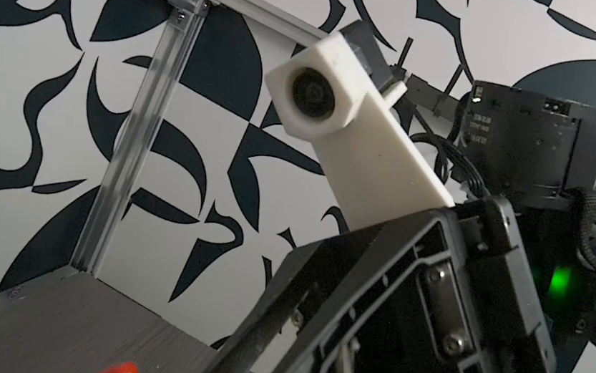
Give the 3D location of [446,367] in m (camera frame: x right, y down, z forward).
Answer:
(0.049, 0.055, 0.156)

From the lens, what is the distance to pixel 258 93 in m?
0.75

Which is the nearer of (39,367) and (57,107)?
(39,367)

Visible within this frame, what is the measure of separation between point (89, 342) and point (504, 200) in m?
0.59

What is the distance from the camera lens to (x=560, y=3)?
637mm

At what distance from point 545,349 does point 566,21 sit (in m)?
0.62

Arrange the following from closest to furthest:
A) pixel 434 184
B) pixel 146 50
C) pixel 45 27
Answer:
1. pixel 434 184
2. pixel 45 27
3. pixel 146 50

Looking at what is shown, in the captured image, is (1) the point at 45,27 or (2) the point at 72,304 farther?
(2) the point at 72,304

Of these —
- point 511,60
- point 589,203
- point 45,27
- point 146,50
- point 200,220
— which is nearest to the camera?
point 589,203

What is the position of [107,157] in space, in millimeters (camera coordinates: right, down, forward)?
(-286, -44, 763)

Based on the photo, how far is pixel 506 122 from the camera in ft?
0.74

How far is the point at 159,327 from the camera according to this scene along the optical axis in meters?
0.72

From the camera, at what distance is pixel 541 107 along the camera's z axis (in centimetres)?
21.8

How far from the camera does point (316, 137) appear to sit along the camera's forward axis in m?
0.19

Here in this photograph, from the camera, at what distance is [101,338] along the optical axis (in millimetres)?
645

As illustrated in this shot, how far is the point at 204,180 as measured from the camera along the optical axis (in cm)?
77.9

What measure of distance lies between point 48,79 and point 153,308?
0.39 m

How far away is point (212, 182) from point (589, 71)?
0.58 metres

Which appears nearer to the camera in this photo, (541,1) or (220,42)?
(541,1)

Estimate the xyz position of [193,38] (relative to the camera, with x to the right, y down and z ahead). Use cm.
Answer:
(-15.8, -21.7, 75.3)

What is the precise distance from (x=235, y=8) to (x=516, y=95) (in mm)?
575

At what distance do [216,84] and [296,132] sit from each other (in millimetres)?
590

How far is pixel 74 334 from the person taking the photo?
2.074ft
